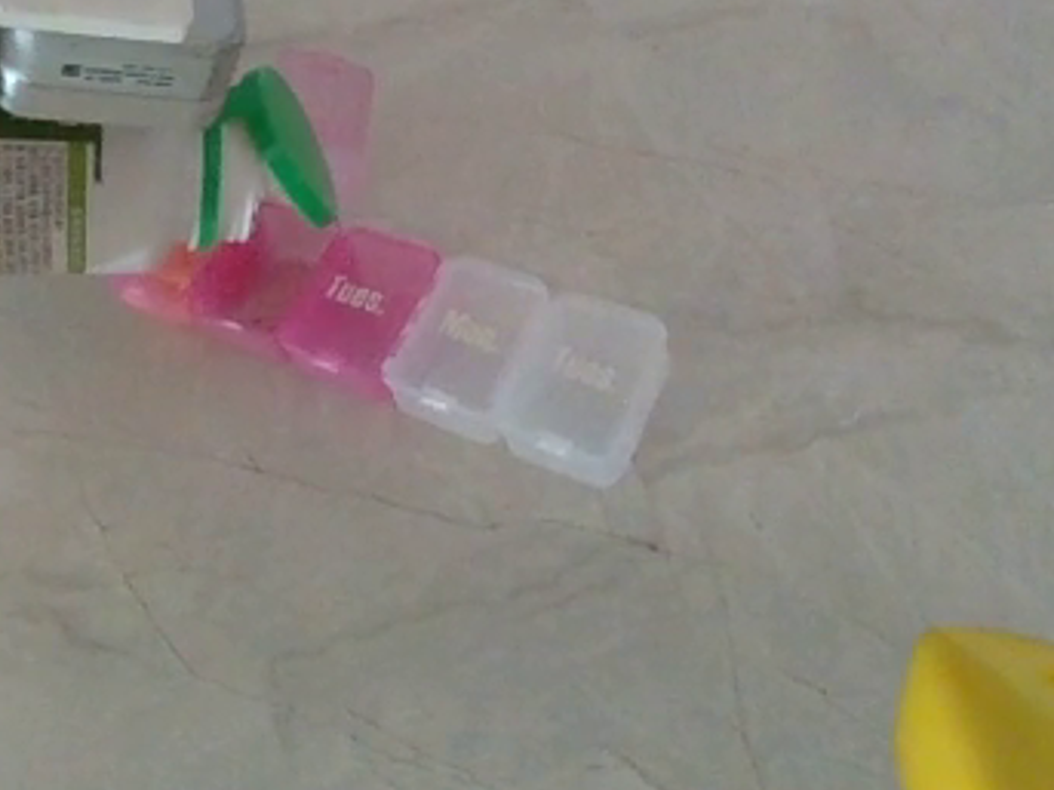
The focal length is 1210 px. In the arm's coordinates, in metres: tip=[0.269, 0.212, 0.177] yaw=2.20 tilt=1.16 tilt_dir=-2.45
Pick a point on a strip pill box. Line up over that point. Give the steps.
Strip pill box: pixel (428, 327)
Where the gripper would land: below the picture
Error right in the picture ≈ -0.012 m
Error up in the picture ≈ 0.136 m
Picture right, in the arm's axes = (cos(yaw), sin(yaw)) = (cos(2.20), sin(2.20)) = (-0.589, 0.808)
Picture up, in the arm's axes = (-sin(yaw), cos(yaw)) = (-0.808, -0.589)
Move = error right · picture right + error up · picture up = -0.012 · (-0.589, 0.808) + 0.136 · (-0.808, -0.589) = (-0.103, -0.090) m
Target = tip + move = (0.269, 0.212) + (-0.103, -0.090) = (0.166, 0.122) m
Distance to move = √((-0.103)² + (-0.090)²) = 0.137 m
Lined up before the move (within 0.02 m)? 0.137 ≥ 0.02, so no
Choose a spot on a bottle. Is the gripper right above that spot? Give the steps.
Bottle: pixel (26, 204)
Where the gripper would land: below the picture
Error right in the picture ≈ -0.088 m
Error up in the picture ≈ 0.133 m
Picture right, in the arm's axes = (cos(yaw), sin(yaw)) = (cos(2.20), sin(2.20)) = (-0.589, 0.808)
Picture up, in the arm's axes = (-sin(yaw), cos(yaw)) = (-0.808, -0.589)
Move = error right · picture right + error up · picture up = -0.088 · (-0.589, 0.808) + 0.133 · (-0.808, -0.589) = (-0.056, -0.149) m
Target = tip + move = (0.269, 0.212) + (-0.056, -0.149) = (0.213, 0.063) m
Distance to move = √((-0.056)² + (-0.149)²) = 0.159 m
Lined up (within 0.02 m)? 0.159 ≥ 0.02, so no
